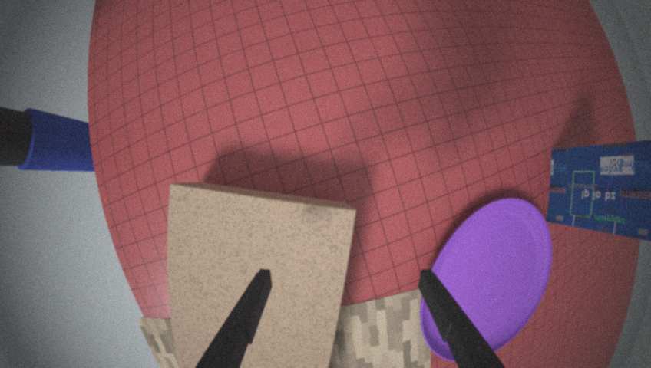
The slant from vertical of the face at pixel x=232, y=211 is 90°.
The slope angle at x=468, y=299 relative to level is 0°.
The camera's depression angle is 86°.
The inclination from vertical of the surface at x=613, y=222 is 0°.
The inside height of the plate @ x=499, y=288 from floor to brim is 14 mm.
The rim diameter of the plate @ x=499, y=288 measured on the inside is 192 mm.
